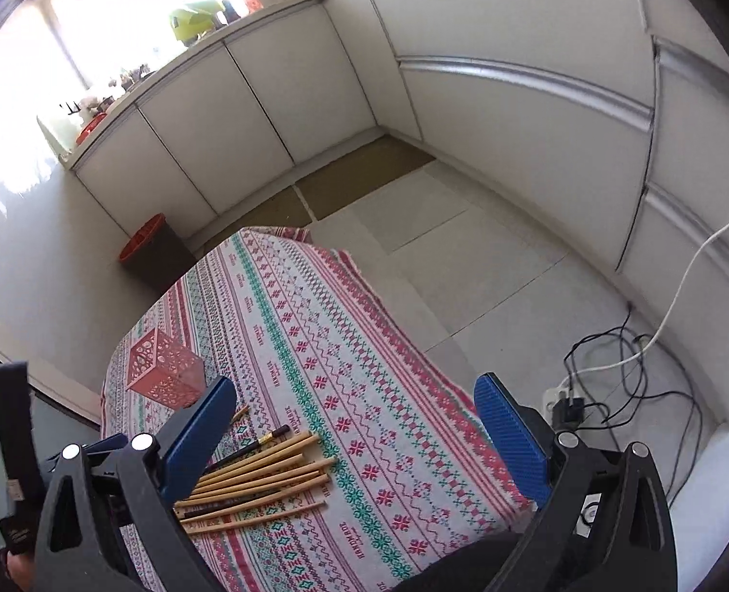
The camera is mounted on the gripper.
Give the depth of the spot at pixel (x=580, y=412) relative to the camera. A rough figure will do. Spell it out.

three hundred thirteen millimetres

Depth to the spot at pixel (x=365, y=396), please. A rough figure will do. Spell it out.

two hundred eighty-eight millimetres

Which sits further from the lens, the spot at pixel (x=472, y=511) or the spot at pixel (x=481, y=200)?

the spot at pixel (x=481, y=200)

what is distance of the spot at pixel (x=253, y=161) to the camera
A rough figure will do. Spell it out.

one thousand seventy-four millimetres

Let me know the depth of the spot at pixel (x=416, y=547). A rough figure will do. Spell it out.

one hundred eighty-one millimetres

